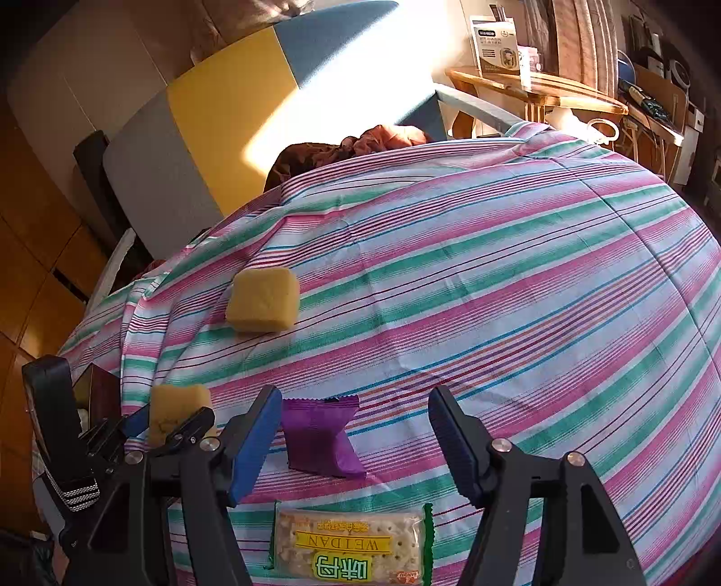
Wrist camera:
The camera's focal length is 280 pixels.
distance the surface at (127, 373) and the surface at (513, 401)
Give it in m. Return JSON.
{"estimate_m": 0.405}

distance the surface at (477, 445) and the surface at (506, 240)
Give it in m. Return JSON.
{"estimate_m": 0.226}

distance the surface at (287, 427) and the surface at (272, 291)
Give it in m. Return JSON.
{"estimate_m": 0.119}

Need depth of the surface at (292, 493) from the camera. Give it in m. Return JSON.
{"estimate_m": 0.165}

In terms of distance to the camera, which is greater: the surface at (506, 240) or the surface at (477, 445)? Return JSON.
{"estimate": "surface at (506, 240)"}

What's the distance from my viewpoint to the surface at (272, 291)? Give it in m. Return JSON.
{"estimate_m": 0.230}

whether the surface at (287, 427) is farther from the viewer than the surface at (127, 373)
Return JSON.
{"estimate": false}

